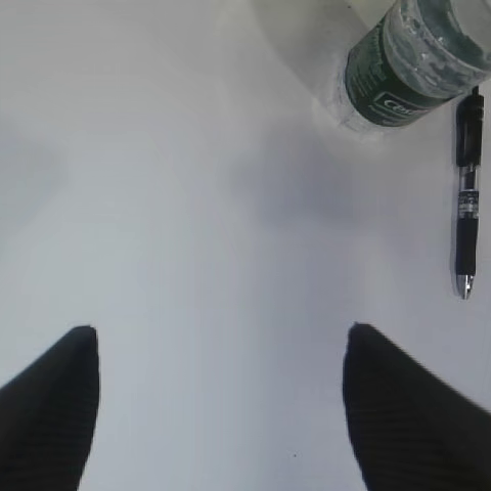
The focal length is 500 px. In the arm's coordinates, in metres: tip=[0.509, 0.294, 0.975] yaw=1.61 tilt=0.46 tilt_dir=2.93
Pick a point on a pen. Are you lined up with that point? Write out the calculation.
Pen: at (471, 109)
Going straight down, the gripper lands at: (178, 303)
Error right in the image ≈ 0.195 m
Error up in the image ≈ 0.132 m
Image right, in the arm's axes = (cos(yaw), sin(yaw)) = (cos(1.61), sin(1.61)) = (-0.039, 0.999)
Image up, in the arm's axes = (-sin(yaw), cos(yaw)) = (-0.999, -0.039)
Move = error right · image right + error up · image up = 0.195 · (-0.039, 0.999) + 0.132 · (-0.999, -0.039) = (-0.139, 0.190) m
Target = tip + move = (0.509, 0.294) + (-0.139, 0.190) = (0.370, 0.484) m
Length of the move = √((-0.139)² + 0.190²) = 0.235 m
Lined up (within 0.02 m)? 0.235 ≥ 0.02, so no
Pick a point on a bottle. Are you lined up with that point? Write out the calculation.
Bottle: at (432, 50)
Going straight down, the gripper lands at: (178, 303)
Error right in the image ≈ 0.110 m
Error up in the image ≈ 0.126 m
Image right, in the arm's axes = (cos(yaw), sin(yaw)) = (cos(1.61), sin(1.61)) = (-0.039, 0.999)
Image up, in the arm's axes = (-sin(yaw), cos(yaw)) = (-0.999, -0.039)
Move = error right · image right + error up · image up = 0.110 · (-0.039, 0.999) + 0.126 · (-0.999, -0.039) = (-0.130, 0.105) m
Target = tip + move = (0.509, 0.294) + (-0.130, 0.105) = (0.379, 0.399) m
Length of the move = √((-0.130)² + 0.105²) = 0.167 m
Lined up (within 0.02 m)? 0.167 ≥ 0.02, so no
